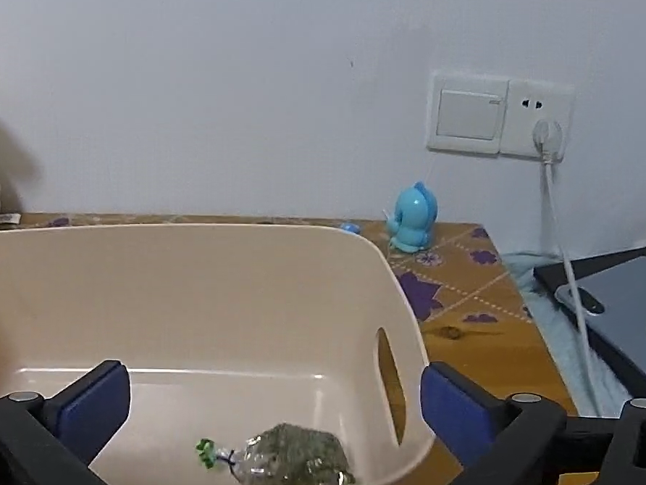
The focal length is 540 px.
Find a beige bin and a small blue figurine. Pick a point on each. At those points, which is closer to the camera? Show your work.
Beige bin: pixel (235, 329), depth: about 37.5 cm
Small blue figurine: pixel (416, 208), depth: about 53.5 cm
Compare the depths: 37.5 < 53.5
Closer to the camera: beige bin
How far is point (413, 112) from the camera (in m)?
0.57
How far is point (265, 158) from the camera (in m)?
0.61
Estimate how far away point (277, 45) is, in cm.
54.5
